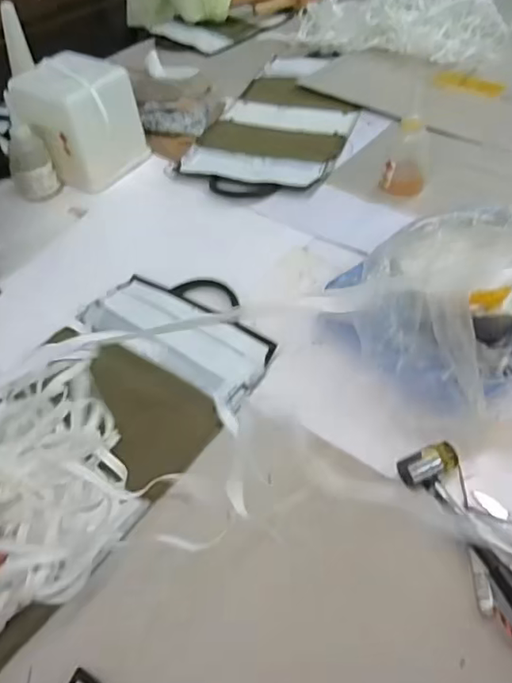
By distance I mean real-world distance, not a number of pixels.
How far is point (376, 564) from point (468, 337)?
0.20 m

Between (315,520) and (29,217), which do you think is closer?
(315,520)

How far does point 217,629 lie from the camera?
44.6cm

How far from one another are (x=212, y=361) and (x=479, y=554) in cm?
31.9

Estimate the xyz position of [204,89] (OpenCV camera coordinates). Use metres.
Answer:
(-0.102, -0.505, 1.103)

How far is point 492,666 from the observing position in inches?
16.90

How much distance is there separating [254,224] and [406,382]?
362mm

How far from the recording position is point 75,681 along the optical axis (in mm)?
442

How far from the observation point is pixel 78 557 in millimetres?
492

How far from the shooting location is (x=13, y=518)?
21.08 inches

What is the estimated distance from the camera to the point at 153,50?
1.23 m

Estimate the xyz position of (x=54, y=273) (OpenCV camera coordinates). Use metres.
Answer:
(-0.274, -0.094, 0.769)

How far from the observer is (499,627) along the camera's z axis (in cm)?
44.2

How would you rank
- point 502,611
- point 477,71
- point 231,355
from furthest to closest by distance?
point 477,71 → point 231,355 → point 502,611

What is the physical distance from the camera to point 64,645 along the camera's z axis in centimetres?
46.9

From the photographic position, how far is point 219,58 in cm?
121.3

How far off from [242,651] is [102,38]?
2.56 metres

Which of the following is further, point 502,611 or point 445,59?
point 445,59

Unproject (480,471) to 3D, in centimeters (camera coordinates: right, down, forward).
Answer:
(20.9, 12.0, 53.8)

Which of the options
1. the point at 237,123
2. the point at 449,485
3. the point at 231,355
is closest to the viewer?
the point at 449,485

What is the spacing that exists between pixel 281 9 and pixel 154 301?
1058mm

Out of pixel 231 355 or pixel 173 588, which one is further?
pixel 231 355

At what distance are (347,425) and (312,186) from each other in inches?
17.01
